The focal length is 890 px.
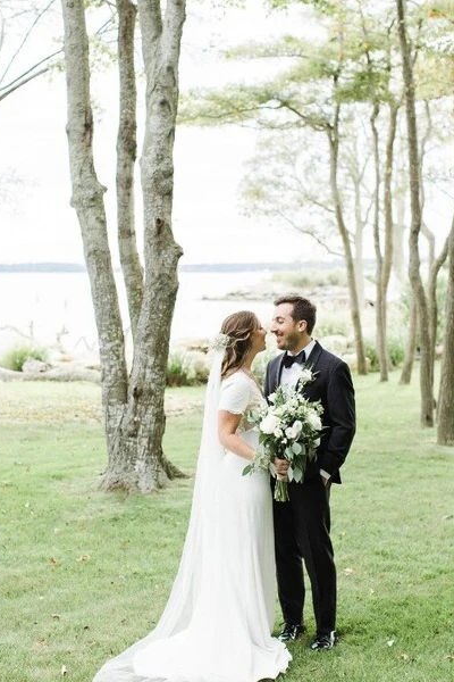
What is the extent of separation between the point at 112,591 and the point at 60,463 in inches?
192

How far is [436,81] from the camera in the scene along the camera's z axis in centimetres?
1503

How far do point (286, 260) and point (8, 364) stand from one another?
2092 cm

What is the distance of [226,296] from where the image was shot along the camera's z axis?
140 feet

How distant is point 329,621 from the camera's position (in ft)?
17.0

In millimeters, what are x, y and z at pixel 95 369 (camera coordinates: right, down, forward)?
(-3156, 696, 21426)

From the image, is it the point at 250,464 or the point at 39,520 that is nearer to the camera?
the point at 250,464

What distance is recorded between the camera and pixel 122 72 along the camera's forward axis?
10460 millimetres

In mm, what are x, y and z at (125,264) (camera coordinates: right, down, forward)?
(-1169, -882, 10221)

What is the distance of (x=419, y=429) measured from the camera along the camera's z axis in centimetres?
1347

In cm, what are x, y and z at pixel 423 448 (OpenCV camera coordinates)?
(264, 144, 1192)

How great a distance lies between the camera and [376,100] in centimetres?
1890

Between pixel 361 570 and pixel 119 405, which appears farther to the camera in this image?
pixel 119 405

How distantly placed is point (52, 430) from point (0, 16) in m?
10.5

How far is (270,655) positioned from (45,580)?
7.99 feet

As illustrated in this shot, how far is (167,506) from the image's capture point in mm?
8681

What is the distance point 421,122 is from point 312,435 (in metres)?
20.5

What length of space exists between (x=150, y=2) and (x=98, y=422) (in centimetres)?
749

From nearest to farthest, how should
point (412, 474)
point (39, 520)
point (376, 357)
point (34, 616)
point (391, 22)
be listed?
point (34, 616), point (39, 520), point (412, 474), point (391, 22), point (376, 357)

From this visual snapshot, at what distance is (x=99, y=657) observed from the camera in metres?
5.19

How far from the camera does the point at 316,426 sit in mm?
4678

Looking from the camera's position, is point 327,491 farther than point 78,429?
No

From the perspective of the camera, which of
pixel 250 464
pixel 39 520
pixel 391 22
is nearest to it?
pixel 250 464
